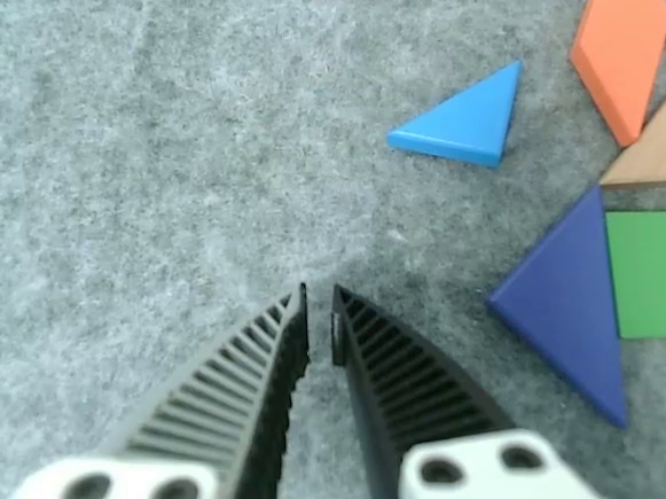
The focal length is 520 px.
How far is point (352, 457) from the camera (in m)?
0.150
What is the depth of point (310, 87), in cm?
16.8
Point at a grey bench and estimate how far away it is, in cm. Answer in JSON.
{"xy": [171, 122], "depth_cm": 16.6}
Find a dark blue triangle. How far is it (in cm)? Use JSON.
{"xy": [570, 298], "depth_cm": 14.4}
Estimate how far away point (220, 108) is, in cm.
16.7
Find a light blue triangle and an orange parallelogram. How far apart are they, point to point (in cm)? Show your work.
Light blue triangle: at (464, 126), depth: about 15.6 cm
Orange parallelogram: at (621, 38), depth: about 16.1 cm
Offset in the image plane: about 5.6 cm
Depth offset = 16.1 - 15.6 = 0.5 cm
Distance = sqrt(offset in the image plane^2 + depth offset^2) = sqrt(5.6^2 + 0.5^2) = 5.6 cm
